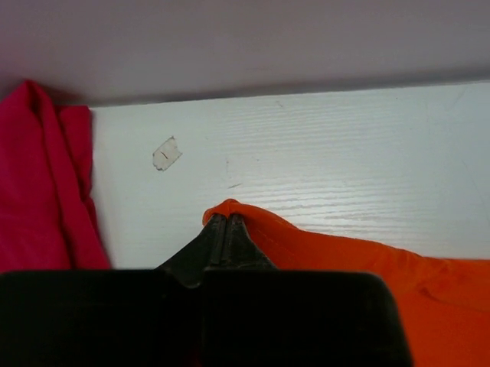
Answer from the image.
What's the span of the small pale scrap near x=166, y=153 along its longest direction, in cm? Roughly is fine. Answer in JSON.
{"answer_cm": 3}
